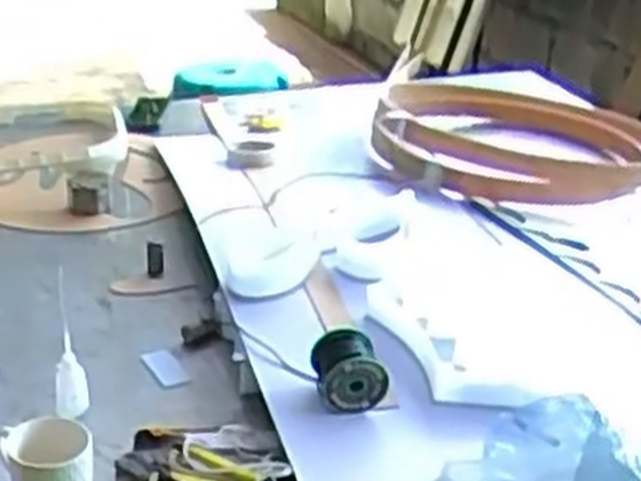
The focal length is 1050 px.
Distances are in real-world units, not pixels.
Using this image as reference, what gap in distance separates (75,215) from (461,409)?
77.1cm

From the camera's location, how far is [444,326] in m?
1.334

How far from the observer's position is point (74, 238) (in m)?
1.604

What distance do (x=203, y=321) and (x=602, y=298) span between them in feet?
1.623

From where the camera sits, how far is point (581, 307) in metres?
1.379

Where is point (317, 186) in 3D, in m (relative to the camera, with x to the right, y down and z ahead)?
(-0.012, -0.084, 1.699)

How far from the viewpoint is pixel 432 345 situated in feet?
4.222

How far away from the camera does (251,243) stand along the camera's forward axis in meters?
1.469

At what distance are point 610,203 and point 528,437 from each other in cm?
93.9

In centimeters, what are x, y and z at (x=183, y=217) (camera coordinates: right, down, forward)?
(-21.8, -3.7, 166.2)

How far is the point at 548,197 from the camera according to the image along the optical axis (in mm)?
1718

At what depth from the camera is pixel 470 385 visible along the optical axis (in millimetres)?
1190

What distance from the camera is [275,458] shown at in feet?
3.588

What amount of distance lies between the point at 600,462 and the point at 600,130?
50.64 inches

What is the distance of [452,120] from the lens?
2124 mm

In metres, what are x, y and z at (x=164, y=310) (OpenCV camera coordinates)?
(-0.210, 0.094, 1.405)
